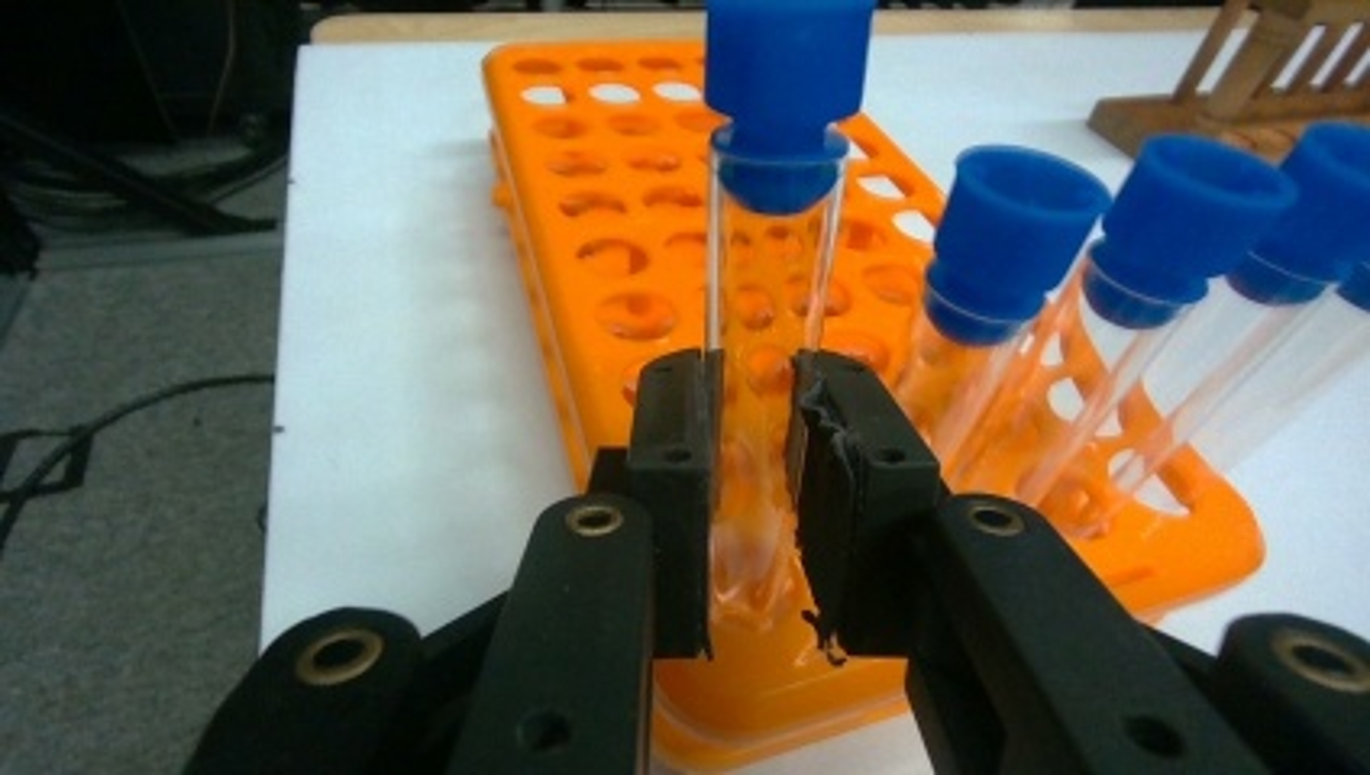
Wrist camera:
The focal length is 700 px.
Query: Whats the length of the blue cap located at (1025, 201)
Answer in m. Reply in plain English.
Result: My estimate is 0.023 m.
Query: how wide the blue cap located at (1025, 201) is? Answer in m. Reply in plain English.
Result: Approximately 0.015 m.
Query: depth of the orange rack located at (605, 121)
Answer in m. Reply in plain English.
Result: The camera is 0.222 m from the orange rack located at (605, 121).
